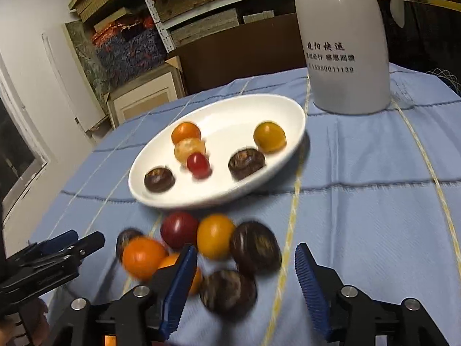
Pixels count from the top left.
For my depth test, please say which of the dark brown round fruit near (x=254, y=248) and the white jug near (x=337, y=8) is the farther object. From the camera's viewpoint, the farther of the dark brown round fruit near (x=254, y=248) and the white jug near (x=337, y=8) is the white jug.
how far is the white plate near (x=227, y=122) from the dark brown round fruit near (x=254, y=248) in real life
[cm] The distance from the dark brown round fruit near (x=254, y=248) to the white plate near (x=227, y=122) is 27 cm.
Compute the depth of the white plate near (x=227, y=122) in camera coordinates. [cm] The white plate near (x=227, y=122) sits 37 cm from the camera.
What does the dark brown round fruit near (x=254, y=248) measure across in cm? For the dark brown round fruit near (x=254, y=248), the width is 4 cm.
